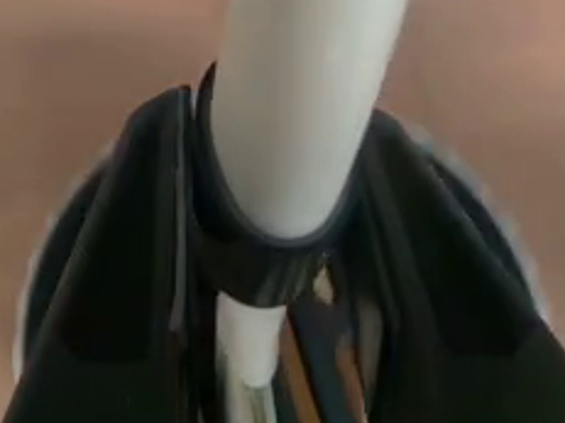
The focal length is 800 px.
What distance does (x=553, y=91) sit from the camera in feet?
1.625

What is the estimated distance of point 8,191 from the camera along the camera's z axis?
40.0 centimetres

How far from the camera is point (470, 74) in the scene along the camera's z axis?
486 mm

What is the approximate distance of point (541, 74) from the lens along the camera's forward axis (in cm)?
49.7

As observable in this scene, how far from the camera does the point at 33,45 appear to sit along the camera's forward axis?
1.409 feet
